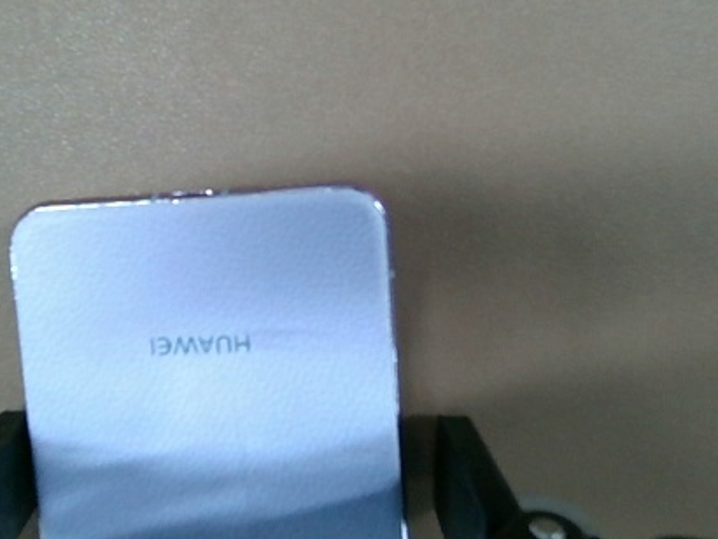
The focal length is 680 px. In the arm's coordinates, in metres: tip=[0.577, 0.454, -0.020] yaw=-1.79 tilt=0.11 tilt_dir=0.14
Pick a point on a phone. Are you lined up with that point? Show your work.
Phone: at (211, 396)
Going straight down, the gripper lands at: (243, 432)
Offset right in the image ≈ -0.003 m
Offset up in the image ≈ 0.019 m
Image right, in the arm's axes = (cos(yaw), sin(yaw)) = (cos(-1.79), sin(-1.79)) = (-0.217, -0.976)
Image up, in the arm's axes = (-sin(yaw), cos(yaw)) = (0.976, -0.217)
Move = offset right * image right + offset up * image up = -0.003 * (-0.217, -0.976) + 0.019 * (0.976, -0.217) = (0.019, -0.001) m
New position = tip + move = (0.577, 0.454) + (0.019, -0.001) = (0.596, 0.453) m
Length of the move = sqrt(0.019^2 + (-0.001)^2) = 0.019 m
Lined up (within 0.02 m)? 0.019 < 0.02, so yes
